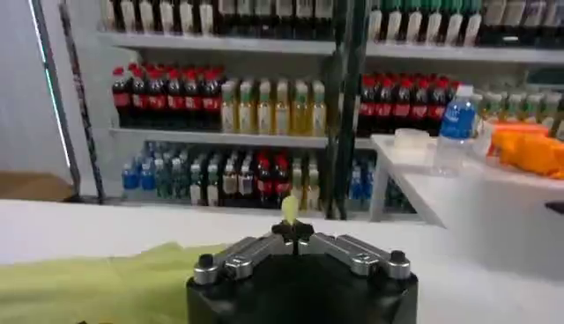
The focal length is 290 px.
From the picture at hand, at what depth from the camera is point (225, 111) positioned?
1.147m

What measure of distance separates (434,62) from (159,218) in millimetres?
1356

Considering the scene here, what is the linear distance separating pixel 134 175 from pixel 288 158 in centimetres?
66.4

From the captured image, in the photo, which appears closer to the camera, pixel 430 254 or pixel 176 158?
pixel 430 254

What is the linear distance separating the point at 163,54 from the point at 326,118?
33.09 inches

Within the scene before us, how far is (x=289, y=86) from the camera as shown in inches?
45.97

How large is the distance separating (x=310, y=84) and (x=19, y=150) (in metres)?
1.939

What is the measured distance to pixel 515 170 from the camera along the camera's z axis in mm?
741

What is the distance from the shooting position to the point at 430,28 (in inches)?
41.83

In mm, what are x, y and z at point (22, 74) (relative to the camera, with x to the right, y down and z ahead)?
(-1536, -542, 1686)

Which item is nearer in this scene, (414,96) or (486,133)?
(486,133)

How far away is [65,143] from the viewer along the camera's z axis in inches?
71.43

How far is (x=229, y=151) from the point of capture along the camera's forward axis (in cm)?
140.6

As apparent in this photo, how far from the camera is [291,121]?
1.174 meters

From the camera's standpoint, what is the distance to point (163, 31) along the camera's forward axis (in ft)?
3.558

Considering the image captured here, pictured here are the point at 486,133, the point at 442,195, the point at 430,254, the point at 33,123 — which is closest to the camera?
the point at 430,254

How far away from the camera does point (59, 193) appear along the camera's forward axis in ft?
5.742

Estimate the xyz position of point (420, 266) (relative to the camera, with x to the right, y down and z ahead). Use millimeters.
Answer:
(178, 130, 382)

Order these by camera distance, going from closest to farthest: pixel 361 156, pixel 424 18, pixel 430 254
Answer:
pixel 430 254
pixel 424 18
pixel 361 156

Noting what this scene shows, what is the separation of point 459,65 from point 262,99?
3.126 ft

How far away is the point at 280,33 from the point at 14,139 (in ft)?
6.145

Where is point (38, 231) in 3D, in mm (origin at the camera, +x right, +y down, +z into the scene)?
(-360, 93, 420)
